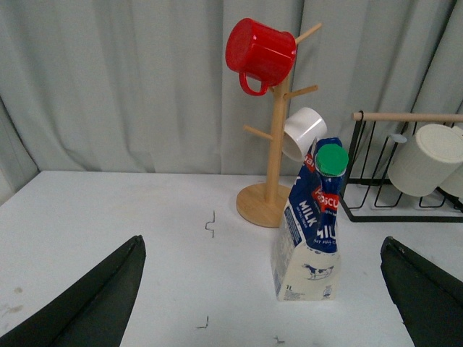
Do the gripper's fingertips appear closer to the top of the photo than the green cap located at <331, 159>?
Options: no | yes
no
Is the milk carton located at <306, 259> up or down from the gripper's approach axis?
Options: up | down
down
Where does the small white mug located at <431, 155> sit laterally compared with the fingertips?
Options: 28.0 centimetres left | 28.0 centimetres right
28.0 centimetres right
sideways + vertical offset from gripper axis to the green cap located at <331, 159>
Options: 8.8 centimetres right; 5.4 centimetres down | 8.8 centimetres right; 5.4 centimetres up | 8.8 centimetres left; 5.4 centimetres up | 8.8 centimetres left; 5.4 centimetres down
8.8 centimetres right; 5.4 centimetres down
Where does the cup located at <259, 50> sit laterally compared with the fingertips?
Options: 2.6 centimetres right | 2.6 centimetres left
2.6 centimetres right
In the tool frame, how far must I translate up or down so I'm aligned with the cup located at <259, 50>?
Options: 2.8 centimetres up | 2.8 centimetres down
2.8 centimetres up
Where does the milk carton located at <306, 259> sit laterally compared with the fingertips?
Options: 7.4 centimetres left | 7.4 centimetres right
7.4 centimetres right
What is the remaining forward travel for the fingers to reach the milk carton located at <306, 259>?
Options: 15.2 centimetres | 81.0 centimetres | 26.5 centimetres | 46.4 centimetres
15.2 centimetres
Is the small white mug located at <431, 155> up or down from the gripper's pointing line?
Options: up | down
down
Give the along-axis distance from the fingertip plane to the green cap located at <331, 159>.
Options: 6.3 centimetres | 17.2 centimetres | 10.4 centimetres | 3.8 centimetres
17.2 centimetres
